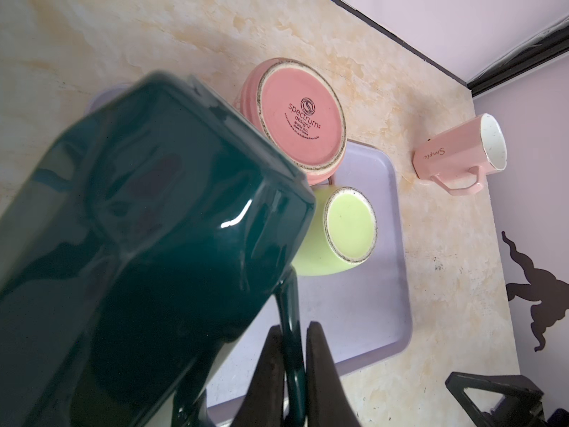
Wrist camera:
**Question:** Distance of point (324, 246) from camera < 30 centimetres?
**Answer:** yes

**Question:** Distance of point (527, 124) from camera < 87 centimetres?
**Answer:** yes

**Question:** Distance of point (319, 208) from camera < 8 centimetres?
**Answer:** no

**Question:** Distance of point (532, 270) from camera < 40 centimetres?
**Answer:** no

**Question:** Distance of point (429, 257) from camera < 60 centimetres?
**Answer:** yes

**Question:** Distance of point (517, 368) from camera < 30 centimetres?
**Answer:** no

